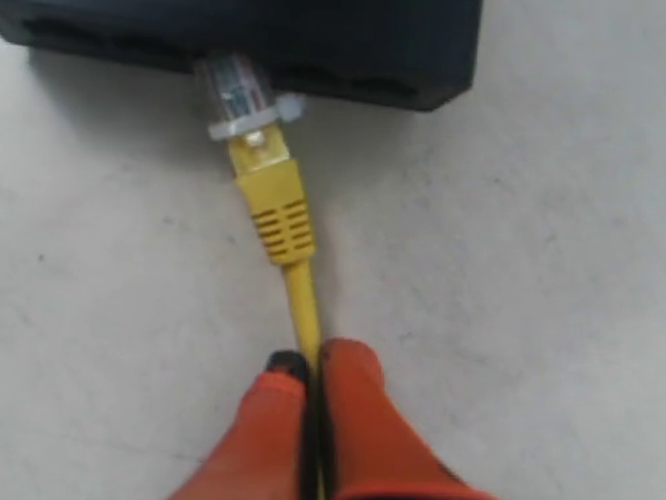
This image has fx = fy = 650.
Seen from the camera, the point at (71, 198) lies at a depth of 12.7 cm.
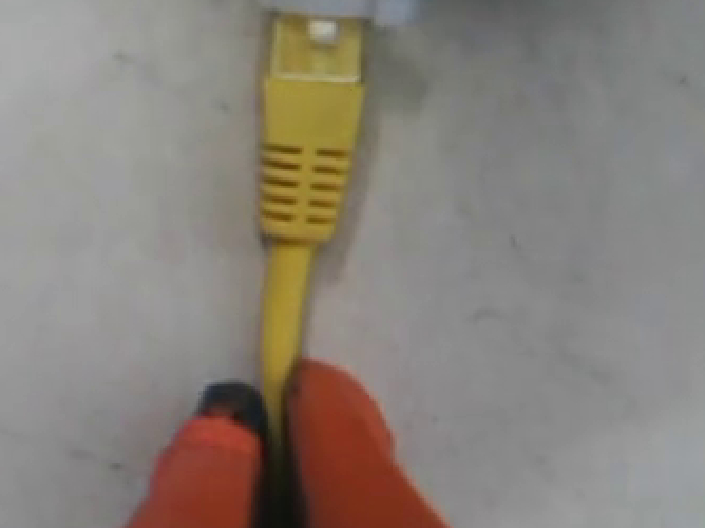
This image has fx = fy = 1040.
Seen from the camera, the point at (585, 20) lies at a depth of 13.1 cm.
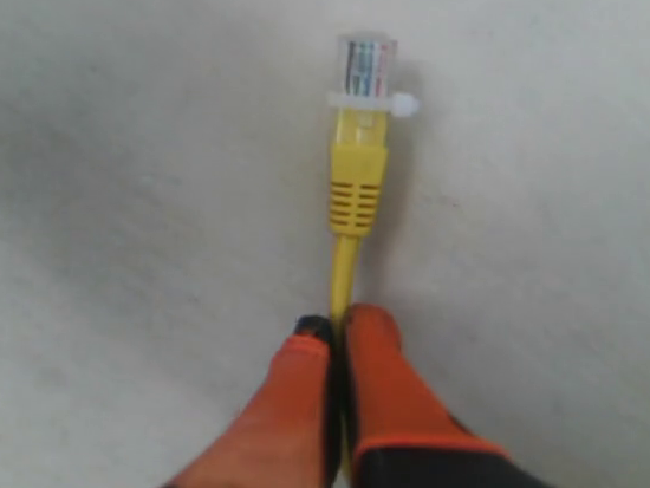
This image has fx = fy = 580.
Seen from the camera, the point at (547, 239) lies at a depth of 13.1 cm.
